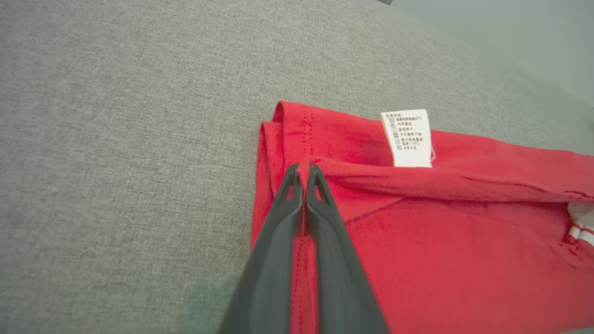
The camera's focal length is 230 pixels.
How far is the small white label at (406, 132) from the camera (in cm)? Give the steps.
Actual size ≈ 3.2 cm
Opposite edges: (405, 110), (409, 166)
Size in the image = √((409 - 405)² + (166 - 110)²) = 56 px
Distance from the camera = focal length · actual size / size in the image = 230 · 3.2 / 56 = 13.1 cm
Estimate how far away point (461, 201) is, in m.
0.168
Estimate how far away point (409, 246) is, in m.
0.145
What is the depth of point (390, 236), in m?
0.143
